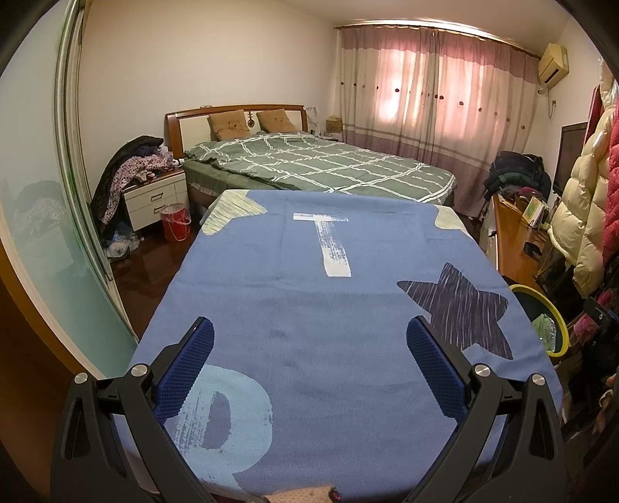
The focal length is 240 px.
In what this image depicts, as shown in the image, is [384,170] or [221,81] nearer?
[384,170]

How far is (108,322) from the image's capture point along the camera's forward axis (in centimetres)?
55.9

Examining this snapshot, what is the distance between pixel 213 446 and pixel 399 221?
1.732 feet

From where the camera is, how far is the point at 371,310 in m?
0.300

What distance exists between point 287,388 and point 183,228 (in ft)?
6.137

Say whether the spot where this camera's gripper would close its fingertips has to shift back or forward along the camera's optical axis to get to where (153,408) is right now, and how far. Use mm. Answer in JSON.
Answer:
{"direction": "back", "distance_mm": 80}

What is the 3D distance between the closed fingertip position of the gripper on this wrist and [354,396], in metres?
0.136

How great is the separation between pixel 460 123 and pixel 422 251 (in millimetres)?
2953

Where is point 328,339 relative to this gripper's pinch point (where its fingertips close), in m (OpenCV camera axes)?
(0.025, 0.062, 0.130)

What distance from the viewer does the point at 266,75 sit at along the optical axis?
2.265 metres

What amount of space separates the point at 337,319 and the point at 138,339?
120.1 cm

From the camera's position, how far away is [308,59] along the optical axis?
8.300 feet

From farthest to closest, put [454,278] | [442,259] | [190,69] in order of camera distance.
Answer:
[190,69] > [442,259] > [454,278]

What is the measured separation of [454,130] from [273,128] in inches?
89.33

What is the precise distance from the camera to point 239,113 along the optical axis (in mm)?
2164

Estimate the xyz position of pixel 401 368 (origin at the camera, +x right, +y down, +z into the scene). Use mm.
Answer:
(105, 125, 228)

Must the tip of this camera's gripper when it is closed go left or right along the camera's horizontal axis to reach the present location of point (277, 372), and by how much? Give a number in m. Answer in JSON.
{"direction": "left", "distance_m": 0.030}

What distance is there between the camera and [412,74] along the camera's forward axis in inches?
88.90

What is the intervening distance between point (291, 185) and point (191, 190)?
3.700 feet

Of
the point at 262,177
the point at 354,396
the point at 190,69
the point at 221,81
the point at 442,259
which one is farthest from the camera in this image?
the point at 221,81

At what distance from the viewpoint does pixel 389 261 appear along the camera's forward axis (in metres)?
0.393

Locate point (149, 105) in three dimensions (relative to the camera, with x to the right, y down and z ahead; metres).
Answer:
(-1.454, -1.386, 1.517)

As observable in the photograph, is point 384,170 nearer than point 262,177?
No

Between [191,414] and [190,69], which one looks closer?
[191,414]

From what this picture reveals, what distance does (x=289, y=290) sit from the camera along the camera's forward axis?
12.75 inches

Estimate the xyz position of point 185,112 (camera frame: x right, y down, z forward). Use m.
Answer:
(-1.180, -1.380, 1.787)

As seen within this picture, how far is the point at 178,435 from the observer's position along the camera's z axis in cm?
14.8
